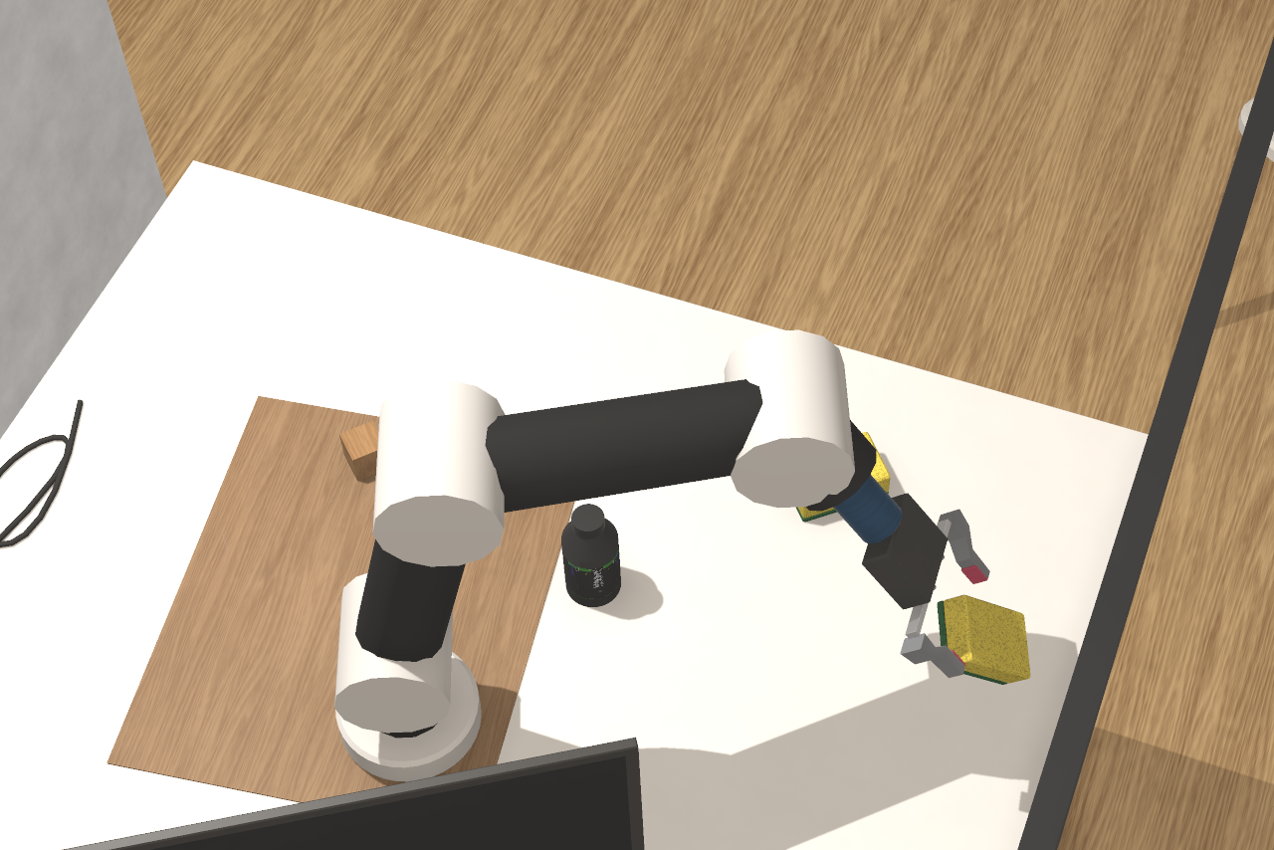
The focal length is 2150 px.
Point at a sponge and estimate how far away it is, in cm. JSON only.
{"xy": [985, 638], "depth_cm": 182.2}
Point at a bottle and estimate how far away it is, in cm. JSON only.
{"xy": [591, 557], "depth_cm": 195.2}
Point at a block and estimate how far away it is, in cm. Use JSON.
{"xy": [361, 449], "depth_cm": 208.6}
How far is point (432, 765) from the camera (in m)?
1.90
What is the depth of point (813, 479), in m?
1.70
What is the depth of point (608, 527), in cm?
195.9
